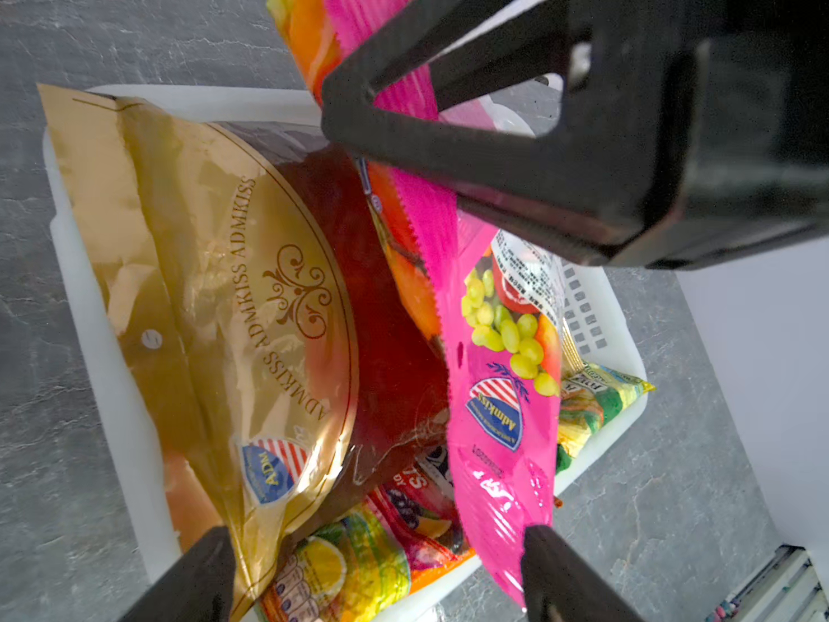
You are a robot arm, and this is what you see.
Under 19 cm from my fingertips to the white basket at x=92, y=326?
yes
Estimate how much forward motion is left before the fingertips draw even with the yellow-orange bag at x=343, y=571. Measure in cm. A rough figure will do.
4 cm
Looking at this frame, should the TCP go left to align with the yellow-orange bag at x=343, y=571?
yes
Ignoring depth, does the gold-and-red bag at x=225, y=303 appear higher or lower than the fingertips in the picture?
higher
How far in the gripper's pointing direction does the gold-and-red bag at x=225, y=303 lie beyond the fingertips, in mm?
88 mm
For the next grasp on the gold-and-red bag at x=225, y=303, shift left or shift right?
left
